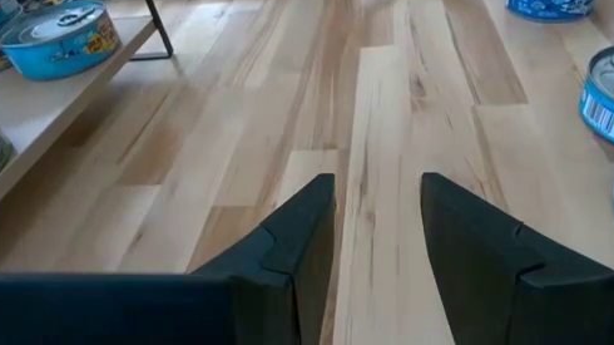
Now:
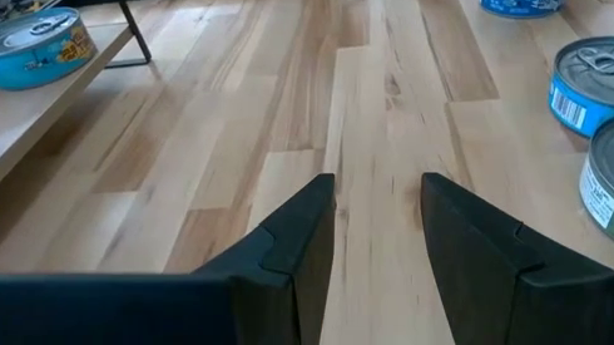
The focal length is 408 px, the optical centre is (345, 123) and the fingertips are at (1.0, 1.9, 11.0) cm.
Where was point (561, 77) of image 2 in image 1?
[595, 83]
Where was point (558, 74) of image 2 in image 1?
[591, 81]
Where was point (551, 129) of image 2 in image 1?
[583, 137]
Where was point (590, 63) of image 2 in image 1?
out of view
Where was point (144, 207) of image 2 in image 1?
[168, 202]
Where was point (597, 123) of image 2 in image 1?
out of view
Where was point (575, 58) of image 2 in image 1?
[609, 64]
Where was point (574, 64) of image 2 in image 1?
[608, 71]
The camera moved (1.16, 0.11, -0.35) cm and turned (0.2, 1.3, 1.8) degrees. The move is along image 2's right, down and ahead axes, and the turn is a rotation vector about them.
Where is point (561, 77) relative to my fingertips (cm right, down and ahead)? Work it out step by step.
Same point in image 1: (595, 83)
Lens distortion: small
Corrected for the turn = (595, 83) rotated by (-0.2, -1.3, -1.8) degrees = (581, 77)
Disparity in x = 581 - 561 = 20 px
Pixels from centre = 581 - 345 = 236 px
Depth = (focal length · move right - pixels from centre · move ahead) / disparity = (408 · 1.16 - 236 · (-0.35)) / 20 = (473.28 - (-82.6)) / 20 = 555.88 / 20 = 27.8 cm
Right of the camera ≈ 14.9 cm
Down from the camera ≈ -3.2 cm
Offset = (right, down, depth) - fingertips = (14.9, -3.2, 27.8) - (1.0, 1.9, 11.0) = (13.9, -5.1, 16.8) cm
Between the fingers? no
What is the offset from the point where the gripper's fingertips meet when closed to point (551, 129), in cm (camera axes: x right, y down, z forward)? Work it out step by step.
Same point in image 1: (583, 137)
Lens distortion: small
Corrected for the turn = (583, 137) rotated by (-0.2, -1.3, -1.8) degrees = (571, 131)
Disparity in x = 571 - 551 = 20 px
Pixels from centre = 571 - 345 = 226 px
Depth = (focal length · move right - pixels from centre · move ahead) / disparity = (408 · 1.16 - 226 · (-0.35)) / 20 = (473.28 - (-79.1)) / 20 = 552.38 / 20 = 27.6 cm
Right of the camera ≈ 14.1 cm
Down from the camera ≈ 0.5 cm
Offset = (right, down, depth) - fingertips = (14.1, 0.5, 27.6) - (1.0, 1.9, 11.0) = (13.1, -1.4, 16.6) cm
Between the fingers? no
